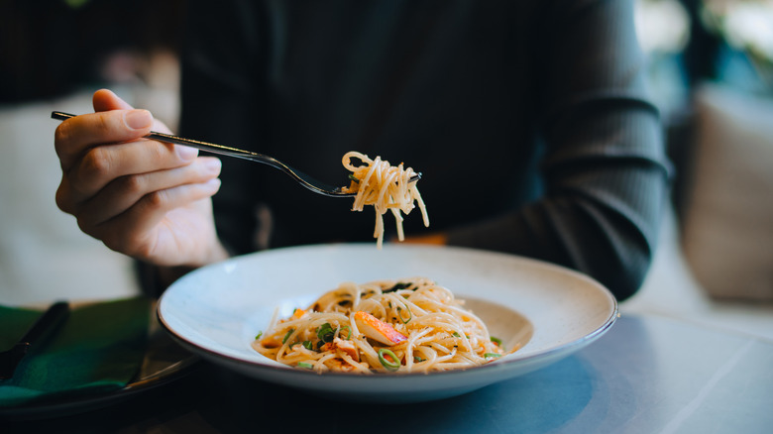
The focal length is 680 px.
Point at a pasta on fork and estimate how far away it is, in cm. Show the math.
Position in the image: (384, 190)
Edge pixels: (346, 153), (426, 226)
Size in pixels = sqrt((426 - 346)^2 + (226 - 153)^2) = 108 px
True size: about 6.4 cm
Distance from the camera = focal length * true size / size in pixels = 680 * 6.4 / 108 = 40.3 cm
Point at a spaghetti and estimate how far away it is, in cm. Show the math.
Position in the image: (382, 330)
Edge pixels: (257, 336), (514, 348)
Size in pixels = sqrt((514 - 257)^2 + (348 - 336)^2) = 257 px
True size: about 13.6 cm
Distance from the camera = focal length * true size / size in pixels = 680 * 13.6 / 257 = 36.0 cm
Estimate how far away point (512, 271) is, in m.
0.433
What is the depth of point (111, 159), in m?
0.324
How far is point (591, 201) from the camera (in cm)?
50.5
